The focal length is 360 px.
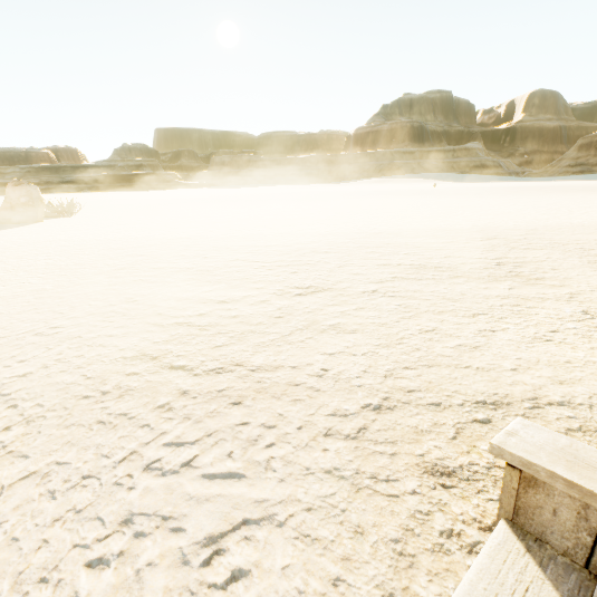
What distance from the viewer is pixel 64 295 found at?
4.54m

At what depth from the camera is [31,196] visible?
48.4 feet

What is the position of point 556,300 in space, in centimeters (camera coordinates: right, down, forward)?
(276, 2, 393)

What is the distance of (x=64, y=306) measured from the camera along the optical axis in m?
4.11

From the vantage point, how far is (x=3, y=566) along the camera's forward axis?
1.29m

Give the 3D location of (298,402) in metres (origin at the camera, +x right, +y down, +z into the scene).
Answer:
(0.00, 0.65, 2.24)

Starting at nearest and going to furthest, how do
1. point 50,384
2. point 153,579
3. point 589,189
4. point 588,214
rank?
point 153,579 → point 50,384 → point 588,214 → point 589,189

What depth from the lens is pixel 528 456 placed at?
3.91 feet

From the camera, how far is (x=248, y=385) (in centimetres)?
243

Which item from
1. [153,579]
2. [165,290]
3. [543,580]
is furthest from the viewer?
[165,290]

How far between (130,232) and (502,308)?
1015 cm

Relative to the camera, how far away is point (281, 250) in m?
7.14

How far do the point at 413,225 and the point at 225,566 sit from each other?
33.0ft

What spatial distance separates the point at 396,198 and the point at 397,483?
25002mm

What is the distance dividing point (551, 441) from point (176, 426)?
1.76 meters

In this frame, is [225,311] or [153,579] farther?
[225,311]

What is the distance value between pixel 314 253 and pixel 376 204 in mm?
13390

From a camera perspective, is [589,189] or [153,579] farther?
[589,189]

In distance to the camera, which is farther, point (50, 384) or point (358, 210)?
point (358, 210)

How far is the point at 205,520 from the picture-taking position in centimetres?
146

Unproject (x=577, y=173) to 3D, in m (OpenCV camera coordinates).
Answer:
(56.74, -25.54, 74.44)

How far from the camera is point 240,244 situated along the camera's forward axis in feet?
26.0

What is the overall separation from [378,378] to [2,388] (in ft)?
8.58
